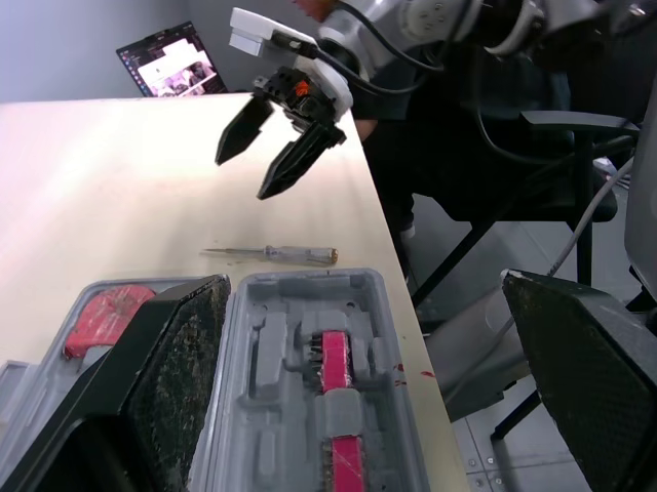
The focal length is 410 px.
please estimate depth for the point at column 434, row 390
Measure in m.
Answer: It's 0.276 m away.
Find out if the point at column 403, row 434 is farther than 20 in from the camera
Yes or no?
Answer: No
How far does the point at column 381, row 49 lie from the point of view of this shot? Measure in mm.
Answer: It's roughly 317 mm from the lens.
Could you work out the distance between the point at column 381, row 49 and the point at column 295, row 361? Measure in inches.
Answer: roughly 9.6 in
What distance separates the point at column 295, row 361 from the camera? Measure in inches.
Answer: I'd say 10.9 in.
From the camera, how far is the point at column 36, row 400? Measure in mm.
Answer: Close to 250 mm.
